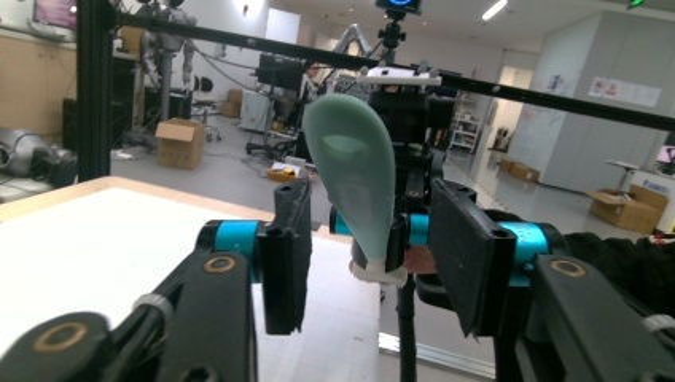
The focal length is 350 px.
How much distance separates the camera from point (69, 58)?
2.701m

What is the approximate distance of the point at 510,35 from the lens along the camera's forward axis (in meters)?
5.061

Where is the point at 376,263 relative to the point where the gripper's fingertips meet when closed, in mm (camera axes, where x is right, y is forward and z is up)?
(9, 56, -28)

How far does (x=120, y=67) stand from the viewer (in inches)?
124.80

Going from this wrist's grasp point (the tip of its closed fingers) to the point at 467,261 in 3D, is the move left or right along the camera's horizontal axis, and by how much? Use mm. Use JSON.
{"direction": "right", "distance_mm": 22}

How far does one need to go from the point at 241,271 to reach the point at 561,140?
530.3 cm

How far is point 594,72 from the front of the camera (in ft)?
14.387

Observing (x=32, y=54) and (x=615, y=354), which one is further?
(x=32, y=54)

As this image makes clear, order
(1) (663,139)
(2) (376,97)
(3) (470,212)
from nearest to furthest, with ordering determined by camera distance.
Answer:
(3) (470,212), (2) (376,97), (1) (663,139)

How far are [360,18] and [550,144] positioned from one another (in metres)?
3.129

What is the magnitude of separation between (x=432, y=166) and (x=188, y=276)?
0.196 m

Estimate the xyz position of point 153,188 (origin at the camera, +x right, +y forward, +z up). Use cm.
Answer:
(-36.4, 68.0, 0.4)

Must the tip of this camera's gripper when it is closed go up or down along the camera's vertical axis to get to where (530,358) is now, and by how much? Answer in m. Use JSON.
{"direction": "down", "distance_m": 0.027}

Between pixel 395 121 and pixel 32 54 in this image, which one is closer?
pixel 395 121

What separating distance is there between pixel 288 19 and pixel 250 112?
68.77 inches

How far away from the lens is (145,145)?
314.3cm

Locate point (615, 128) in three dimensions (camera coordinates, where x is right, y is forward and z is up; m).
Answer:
(3.452, 4.258, 0.775)

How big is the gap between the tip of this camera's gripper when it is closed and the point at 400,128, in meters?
0.135

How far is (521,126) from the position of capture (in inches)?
203.63

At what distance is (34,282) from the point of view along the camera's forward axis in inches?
13.94

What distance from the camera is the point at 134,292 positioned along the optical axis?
1.217 ft

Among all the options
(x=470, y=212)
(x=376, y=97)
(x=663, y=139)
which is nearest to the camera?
(x=470, y=212)

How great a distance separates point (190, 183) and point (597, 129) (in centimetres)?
475.9

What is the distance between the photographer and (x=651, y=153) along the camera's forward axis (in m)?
4.205

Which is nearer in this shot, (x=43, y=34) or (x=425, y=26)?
(x=43, y=34)

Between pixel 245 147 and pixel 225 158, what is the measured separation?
0.423m

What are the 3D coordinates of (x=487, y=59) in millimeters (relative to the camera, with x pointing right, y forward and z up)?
(2287, 5231, 1991)
